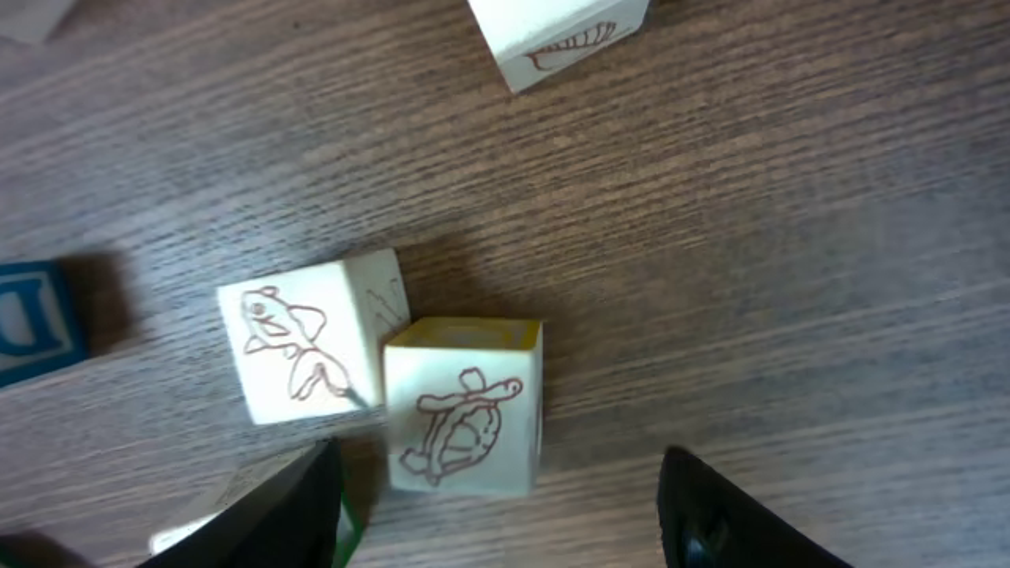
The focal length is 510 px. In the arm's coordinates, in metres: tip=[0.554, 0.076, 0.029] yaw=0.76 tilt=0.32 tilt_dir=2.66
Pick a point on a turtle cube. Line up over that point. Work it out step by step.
Turtle cube: at (464, 362)
Spot straight below the gripper: (502, 457)
Offset right in the image ≈ -0.008 m
Offset up in the image ≈ 0.018 m
Image right, in the arm's axes = (cos(yaw), sin(yaw)) = (cos(0.76), sin(0.76)) = (0.725, 0.689)
Image up, in the arm's axes = (-sin(yaw), cos(yaw)) = (-0.689, 0.725)
Move = offset right * image right + offset up * image up = -0.008 * (0.725, 0.689) + 0.018 * (-0.689, 0.725) = (-0.018, 0.008) m
Goal = tip + move = (0.554, 0.076) + (-0.018, 0.008) = (0.536, 0.084) m
Distance to move = sqrt((-0.018)^2 + 0.008^2) = 0.01970 m
Lined up before the move (within 0.02 m)? 0.01970 < 0.02, so yes
